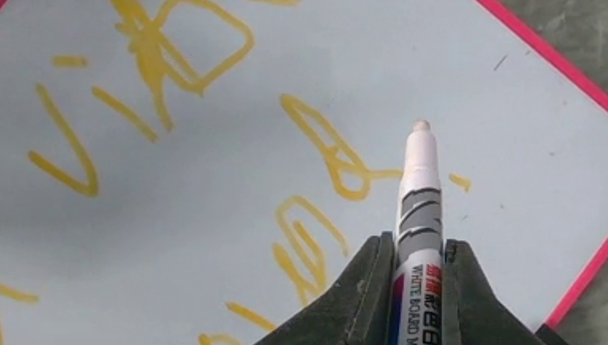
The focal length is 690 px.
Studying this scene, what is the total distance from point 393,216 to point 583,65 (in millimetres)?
153

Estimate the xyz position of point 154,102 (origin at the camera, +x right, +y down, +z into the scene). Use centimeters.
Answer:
(-6.0, -2.9, 30.1)

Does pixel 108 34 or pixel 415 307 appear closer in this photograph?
pixel 415 307

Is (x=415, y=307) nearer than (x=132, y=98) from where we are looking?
Yes

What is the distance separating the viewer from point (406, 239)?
0.135m

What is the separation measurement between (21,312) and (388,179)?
6.37 inches

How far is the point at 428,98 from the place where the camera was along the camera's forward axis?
30.1 cm

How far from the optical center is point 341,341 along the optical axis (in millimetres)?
88

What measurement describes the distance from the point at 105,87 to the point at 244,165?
63mm

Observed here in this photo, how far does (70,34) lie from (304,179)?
109 millimetres

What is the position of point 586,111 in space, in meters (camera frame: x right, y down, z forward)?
(0.131, -0.028, 0.301)

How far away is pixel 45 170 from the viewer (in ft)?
0.999

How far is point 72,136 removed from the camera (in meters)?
0.303

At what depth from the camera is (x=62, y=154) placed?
304 millimetres

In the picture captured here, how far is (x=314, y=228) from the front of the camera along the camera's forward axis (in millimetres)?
309

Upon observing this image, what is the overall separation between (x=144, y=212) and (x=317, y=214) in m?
0.071

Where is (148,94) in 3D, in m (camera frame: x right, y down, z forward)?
(-0.062, -0.032, 0.300)

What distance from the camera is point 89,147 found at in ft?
0.995

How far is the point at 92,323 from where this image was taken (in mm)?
314

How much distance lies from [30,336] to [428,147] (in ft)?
0.716
